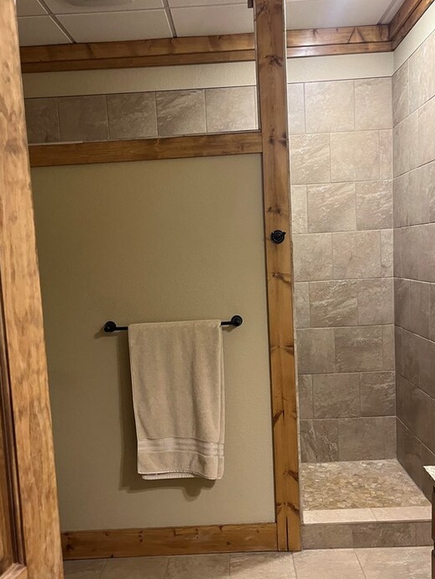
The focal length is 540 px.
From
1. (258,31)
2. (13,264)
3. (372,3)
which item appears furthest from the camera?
(372,3)

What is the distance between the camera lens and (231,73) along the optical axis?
10.2 feet

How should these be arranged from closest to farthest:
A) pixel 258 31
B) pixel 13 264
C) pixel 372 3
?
1. pixel 13 264
2. pixel 258 31
3. pixel 372 3

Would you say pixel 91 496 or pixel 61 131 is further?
pixel 61 131

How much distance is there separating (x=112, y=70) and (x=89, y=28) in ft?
0.95

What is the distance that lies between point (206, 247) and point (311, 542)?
142cm

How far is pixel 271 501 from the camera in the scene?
2.42m

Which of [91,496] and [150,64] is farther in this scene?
[150,64]

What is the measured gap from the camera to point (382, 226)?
3155 millimetres

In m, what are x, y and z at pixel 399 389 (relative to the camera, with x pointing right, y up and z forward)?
(1.08, -0.59, 3.16)

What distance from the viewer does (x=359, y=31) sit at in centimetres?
301

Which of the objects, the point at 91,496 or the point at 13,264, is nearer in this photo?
the point at 13,264

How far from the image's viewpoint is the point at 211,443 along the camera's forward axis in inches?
90.3

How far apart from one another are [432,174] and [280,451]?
1.47m

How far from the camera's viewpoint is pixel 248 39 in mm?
3022

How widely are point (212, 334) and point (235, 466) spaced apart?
62cm

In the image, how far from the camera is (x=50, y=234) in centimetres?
235

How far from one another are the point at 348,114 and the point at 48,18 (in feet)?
5.44

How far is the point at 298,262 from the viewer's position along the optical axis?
10.5 feet

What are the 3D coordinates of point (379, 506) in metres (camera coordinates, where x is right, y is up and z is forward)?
(0.79, -1.06, 2.60)

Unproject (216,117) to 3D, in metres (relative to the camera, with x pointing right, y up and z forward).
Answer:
(-0.01, 0.98, 3.14)

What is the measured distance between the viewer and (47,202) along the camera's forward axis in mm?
2338

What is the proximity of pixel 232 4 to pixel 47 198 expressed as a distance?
1308 millimetres
